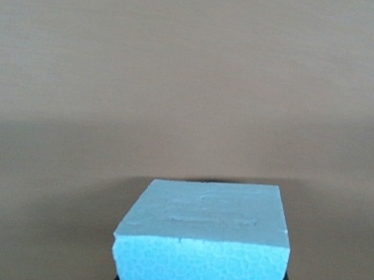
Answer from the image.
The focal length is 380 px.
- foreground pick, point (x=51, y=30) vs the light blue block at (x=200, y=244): the light blue block at (x=200, y=244)
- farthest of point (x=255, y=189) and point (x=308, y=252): point (x=308, y=252)
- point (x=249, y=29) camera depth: 7.7 inches
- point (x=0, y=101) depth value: 8.2 inches
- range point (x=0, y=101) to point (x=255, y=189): 5.4 inches
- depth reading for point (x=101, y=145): 8.2 inches
